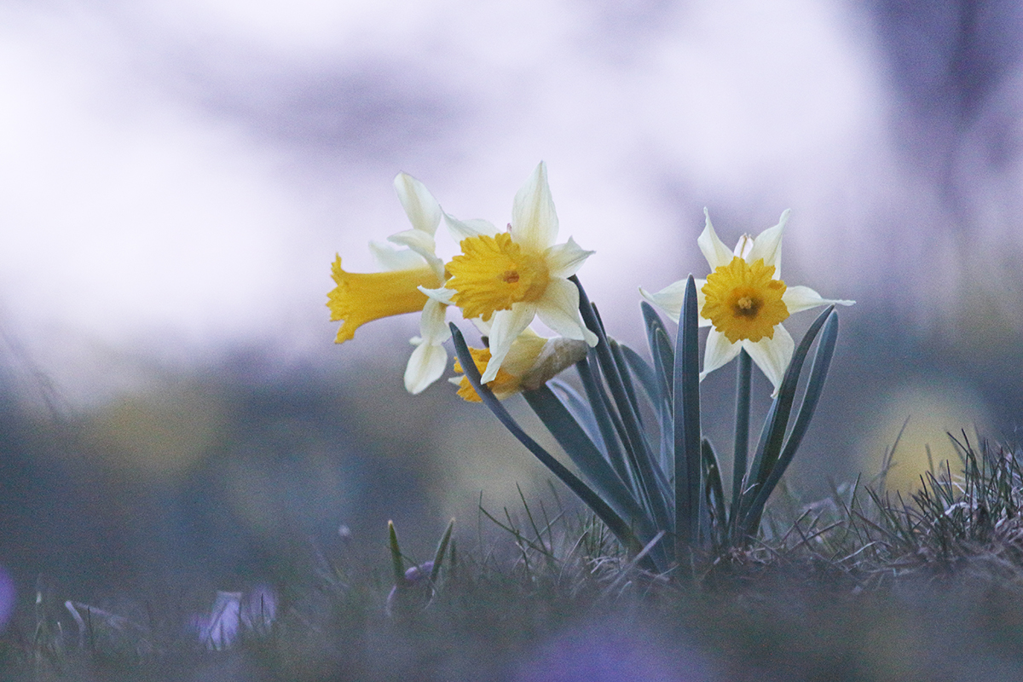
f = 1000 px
From the viewpoint of this photo, the yellow corona center at x=375, y=296 is 29.9 cm away.
The daffodil at x=517, y=272 has a depth from the camera of 27.2 cm.
The camera is separated from the green stem at x=742, y=426 by 29.7 cm.
